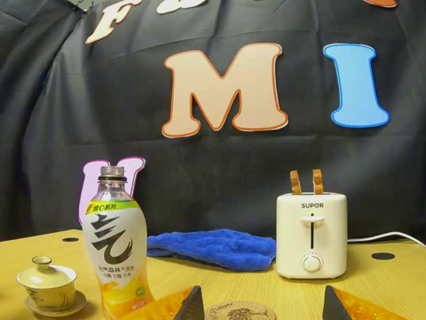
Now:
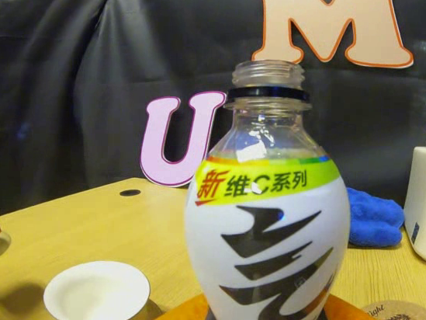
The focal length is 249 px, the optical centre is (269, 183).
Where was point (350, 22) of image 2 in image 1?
[238, 92]
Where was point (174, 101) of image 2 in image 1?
[105, 164]
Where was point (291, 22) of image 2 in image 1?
[192, 96]
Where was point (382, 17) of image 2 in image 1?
[265, 84]
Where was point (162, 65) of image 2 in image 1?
[96, 130]
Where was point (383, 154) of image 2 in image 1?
[269, 202]
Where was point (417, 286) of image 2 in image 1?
[267, 294]
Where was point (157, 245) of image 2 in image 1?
[88, 273]
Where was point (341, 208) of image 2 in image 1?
[130, 221]
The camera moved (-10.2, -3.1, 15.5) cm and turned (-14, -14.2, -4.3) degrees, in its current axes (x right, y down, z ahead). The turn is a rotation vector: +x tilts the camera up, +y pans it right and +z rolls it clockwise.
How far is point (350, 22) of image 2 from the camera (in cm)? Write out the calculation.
Same point in image 1: (238, 92)
Lens distortion: too large to triangulate
Depth: about 48.8 cm
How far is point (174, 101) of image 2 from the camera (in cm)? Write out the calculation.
Same point in image 1: (105, 164)
Lens distortion: too large to triangulate
Depth: about 73.4 cm
